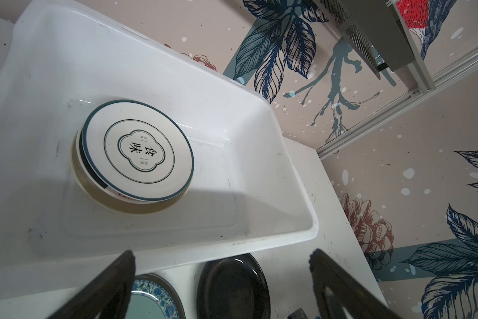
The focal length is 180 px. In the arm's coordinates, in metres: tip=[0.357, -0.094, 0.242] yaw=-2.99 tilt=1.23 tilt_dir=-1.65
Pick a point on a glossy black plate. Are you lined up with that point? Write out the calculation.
Glossy black plate: pixel (232, 294)
Spot straight below the gripper: (127, 294)
Error right in the image ≈ 0.172 m
Error up in the image ≈ 0.004 m
Image right, in the arm's axes = (cos(yaw), sin(yaw)) = (cos(-2.99), sin(-2.99)) = (-0.989, -0.151)
Image up, in the arm's axes = (-sin(yaw), cos(yaw)) = (0.151, -0.989)
Move = error right × image right + error up × image up = 0.172 × (-0.989, -0.151) + 0.004 × (0.151, -0.989) = (-0.170, -0.030) m
New position = tip + move = (0.357, -0.094) + (-0.170, -0.030) = (0.187, -0.124) m
Length of the move = √((-0.170)² + (-0.030)²) = 0.173 m
Lined up (within 0.02 m)? 0.173 ≥ 0.02, so no
